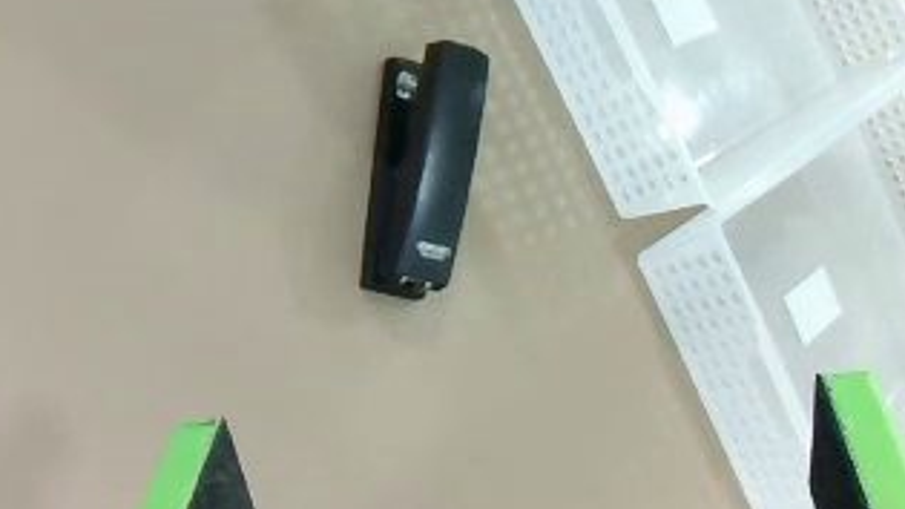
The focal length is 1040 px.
What is the real-world size of the black stapler at pixel (426,165) at its longest?
A. 48mm B. 31mm C. 116mm D. 75mm
C.

What is the depth value of the black stapler at pixel (426,165)?
A. 889mm B. 1713mm C. 239mm D. 461mm
D.

